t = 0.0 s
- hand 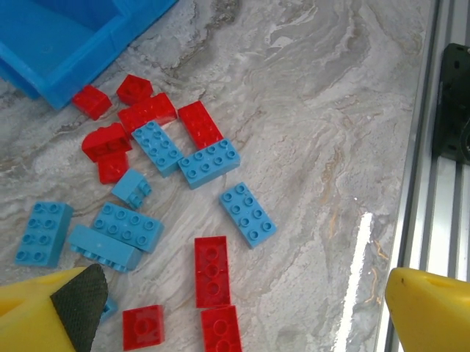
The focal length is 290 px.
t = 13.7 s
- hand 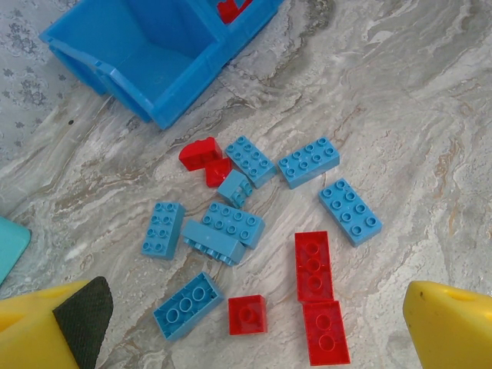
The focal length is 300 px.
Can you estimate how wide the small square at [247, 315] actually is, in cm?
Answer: 3.4
